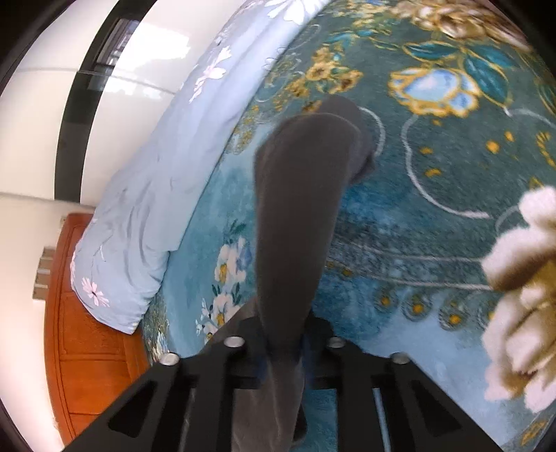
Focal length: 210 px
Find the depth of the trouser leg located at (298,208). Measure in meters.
0.109m
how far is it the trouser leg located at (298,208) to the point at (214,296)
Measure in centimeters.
26.9cm
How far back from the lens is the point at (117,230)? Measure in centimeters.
56.5cm
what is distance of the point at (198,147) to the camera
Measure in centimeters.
37.1cm
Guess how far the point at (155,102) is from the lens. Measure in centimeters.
104.7cm
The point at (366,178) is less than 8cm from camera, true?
no
